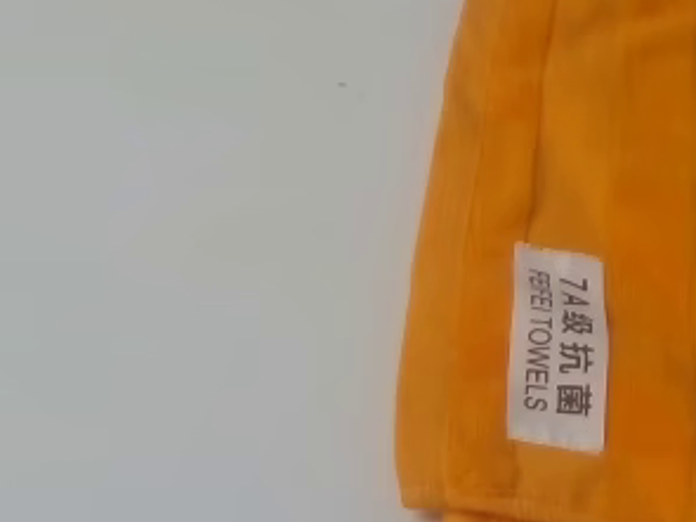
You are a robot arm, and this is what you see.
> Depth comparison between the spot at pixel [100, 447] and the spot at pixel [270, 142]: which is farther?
The spot at pixel [270, 142]
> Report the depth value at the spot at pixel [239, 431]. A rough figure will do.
46 cm
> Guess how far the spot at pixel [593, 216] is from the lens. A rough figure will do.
49 cm
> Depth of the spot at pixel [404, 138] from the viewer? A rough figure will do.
55 cm
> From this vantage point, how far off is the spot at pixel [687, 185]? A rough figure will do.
50 cm
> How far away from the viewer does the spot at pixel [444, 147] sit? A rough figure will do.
52 cm
